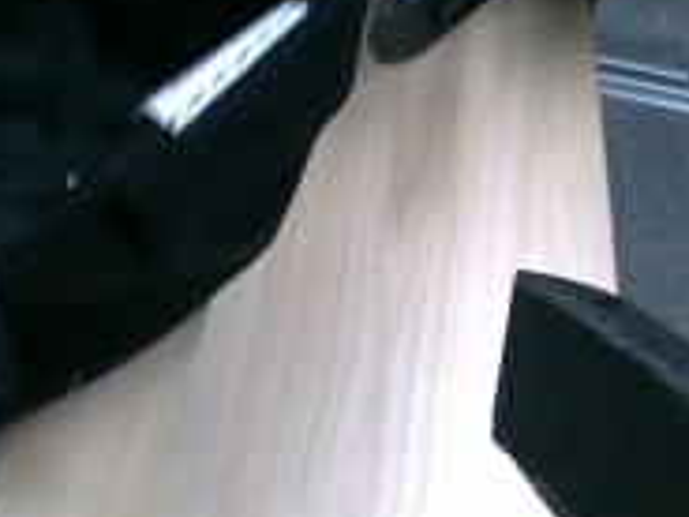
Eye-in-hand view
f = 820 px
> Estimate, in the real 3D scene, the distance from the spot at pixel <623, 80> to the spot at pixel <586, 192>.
1.240 metres
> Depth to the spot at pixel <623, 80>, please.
1.448 metres
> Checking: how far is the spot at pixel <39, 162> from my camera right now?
0.235 metres
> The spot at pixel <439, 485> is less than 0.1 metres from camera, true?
no
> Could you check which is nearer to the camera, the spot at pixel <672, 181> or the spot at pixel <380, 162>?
the spot at pixel <380, 162>
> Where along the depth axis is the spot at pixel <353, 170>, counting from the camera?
0.277 metres
